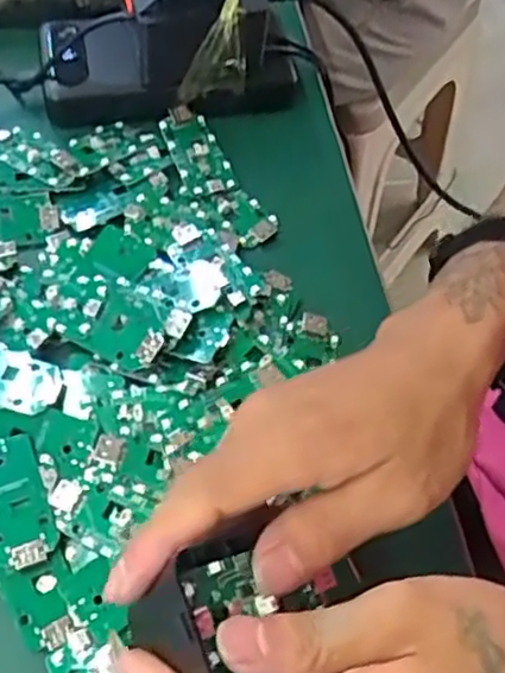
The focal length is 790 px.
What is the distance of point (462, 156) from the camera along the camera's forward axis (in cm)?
159.3

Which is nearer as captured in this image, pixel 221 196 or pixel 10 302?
pixel 10 302

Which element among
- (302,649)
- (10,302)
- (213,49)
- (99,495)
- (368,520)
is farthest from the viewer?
(213,49)

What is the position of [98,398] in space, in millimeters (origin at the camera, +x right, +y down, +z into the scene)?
(-75, 30, 378)

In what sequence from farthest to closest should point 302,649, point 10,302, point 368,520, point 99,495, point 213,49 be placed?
1. point 213,49
2. point 10,302
3. point 99,495
4. point 368,520
5. point 302,649

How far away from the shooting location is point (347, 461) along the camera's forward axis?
0.865ft

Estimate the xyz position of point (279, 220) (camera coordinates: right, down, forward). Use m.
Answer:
(0.016, -0.067, 0.462)

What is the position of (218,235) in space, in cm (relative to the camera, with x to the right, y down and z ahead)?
(-1.9, -5.6, 44.0)

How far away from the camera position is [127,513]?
348 mm

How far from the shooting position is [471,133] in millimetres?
1585

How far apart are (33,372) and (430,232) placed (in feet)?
3.303

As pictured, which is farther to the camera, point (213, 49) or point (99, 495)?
point (213, 49)

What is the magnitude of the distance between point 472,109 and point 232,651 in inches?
59.49

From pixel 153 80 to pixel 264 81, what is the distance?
6.9 cm

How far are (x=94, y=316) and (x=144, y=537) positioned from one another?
16.9 cm

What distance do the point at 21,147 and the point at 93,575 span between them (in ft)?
0.866

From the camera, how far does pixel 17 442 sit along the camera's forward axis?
363mm

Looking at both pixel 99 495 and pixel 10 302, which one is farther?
pixel 10 302

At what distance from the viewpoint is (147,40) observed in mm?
452

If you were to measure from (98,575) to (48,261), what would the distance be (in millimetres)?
176

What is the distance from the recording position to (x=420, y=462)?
0.881 feet

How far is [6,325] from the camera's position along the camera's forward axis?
1.307 ft

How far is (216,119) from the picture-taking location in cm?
49.8
